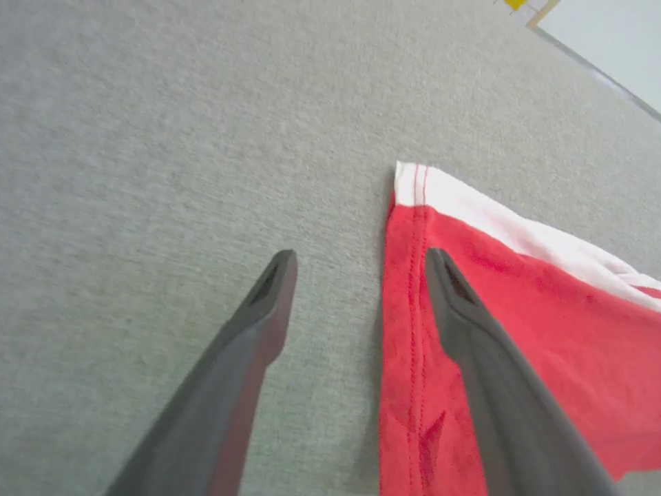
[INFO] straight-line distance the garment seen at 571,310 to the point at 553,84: 8 in
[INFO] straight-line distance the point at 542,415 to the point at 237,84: 7 in
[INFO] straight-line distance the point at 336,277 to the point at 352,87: 4 in
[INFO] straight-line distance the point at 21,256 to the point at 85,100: 3 in
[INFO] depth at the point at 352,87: 7 in
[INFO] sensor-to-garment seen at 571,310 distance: 7 in
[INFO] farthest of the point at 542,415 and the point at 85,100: the point at 85,100
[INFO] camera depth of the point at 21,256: 5 in
